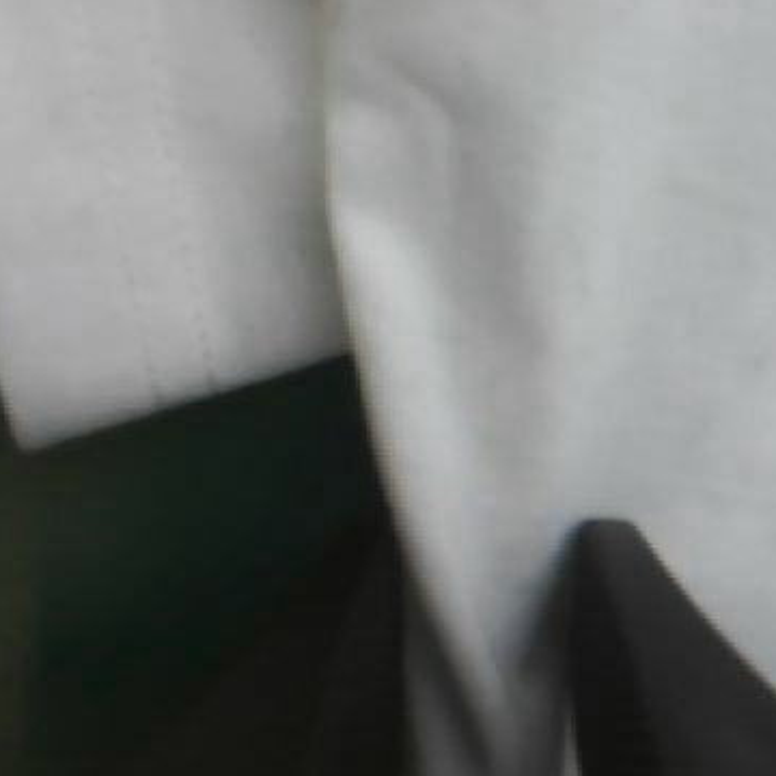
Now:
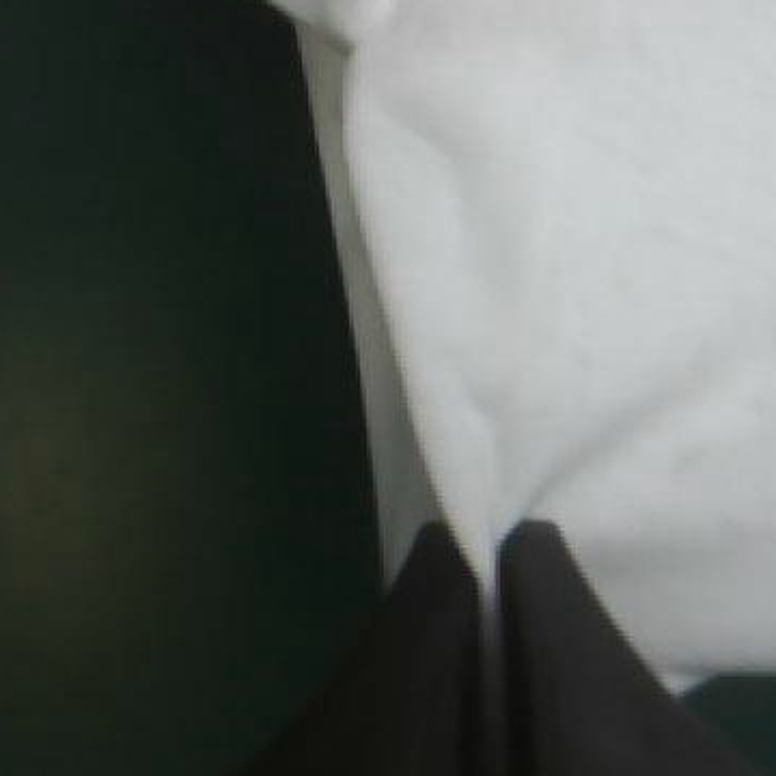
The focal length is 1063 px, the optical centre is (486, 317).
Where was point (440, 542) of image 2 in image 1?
on the gripper
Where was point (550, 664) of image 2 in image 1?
on the gripper
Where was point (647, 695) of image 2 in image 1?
on the gripper
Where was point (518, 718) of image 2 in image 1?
on the gripper
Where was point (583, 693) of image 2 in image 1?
on the gripper
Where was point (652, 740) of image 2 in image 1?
on the gripper
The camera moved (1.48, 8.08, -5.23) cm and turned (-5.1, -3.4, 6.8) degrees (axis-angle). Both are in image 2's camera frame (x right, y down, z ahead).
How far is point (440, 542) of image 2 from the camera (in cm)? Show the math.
In image 1: it moves with the camera, so can't triangulate
Estimated depth ≈ 10.9 cm
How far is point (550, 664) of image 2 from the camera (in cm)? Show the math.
In image 1: it moves with the camera, so can't triangulate
Estimated depth ≈ 8.6 cm
